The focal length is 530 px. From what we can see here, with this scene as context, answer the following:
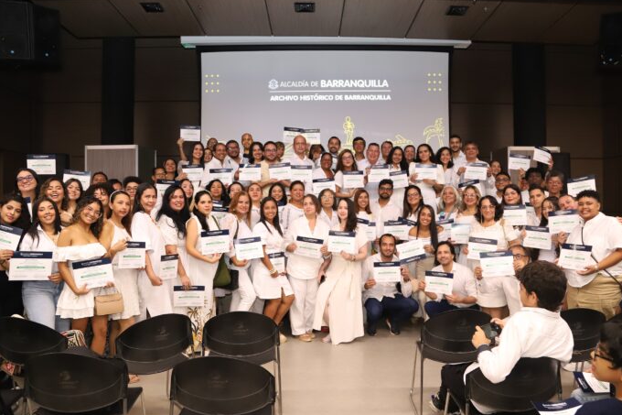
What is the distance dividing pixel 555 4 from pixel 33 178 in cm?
739

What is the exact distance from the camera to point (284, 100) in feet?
31.6

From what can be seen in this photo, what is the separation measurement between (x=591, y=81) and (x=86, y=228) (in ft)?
34.5

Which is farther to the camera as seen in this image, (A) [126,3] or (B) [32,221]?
(A) [126,3]

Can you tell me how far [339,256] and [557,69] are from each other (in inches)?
307

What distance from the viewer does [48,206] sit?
4275mm

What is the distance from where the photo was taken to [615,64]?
7067mm

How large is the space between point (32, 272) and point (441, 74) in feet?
25.4

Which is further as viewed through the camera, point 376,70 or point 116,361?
point 376,70

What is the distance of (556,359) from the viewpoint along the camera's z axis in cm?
263

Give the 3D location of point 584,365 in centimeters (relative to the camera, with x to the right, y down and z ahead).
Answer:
(228, 131, 442)

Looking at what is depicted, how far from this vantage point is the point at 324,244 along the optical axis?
19.1 feet

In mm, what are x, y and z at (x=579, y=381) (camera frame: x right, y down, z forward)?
(1116, 722, 2215)

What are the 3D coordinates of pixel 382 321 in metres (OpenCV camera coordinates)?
(0.89, 1.40, 6.62)

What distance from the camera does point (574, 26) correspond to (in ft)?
28.8

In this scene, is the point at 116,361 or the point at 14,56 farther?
the point at 14,56

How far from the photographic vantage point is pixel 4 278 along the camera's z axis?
4.24 metres

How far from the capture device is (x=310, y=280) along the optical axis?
233 inches

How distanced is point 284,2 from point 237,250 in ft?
14.6

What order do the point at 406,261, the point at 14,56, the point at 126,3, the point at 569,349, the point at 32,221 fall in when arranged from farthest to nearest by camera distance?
the point at 126,3
the point at 14,56
the point at 406,261
the point at 32,221
the point at 569,349

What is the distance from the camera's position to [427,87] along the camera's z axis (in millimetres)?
9616

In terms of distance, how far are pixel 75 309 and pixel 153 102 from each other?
7341 millimetres

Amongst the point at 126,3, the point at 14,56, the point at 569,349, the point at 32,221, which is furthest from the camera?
the point at 126,3
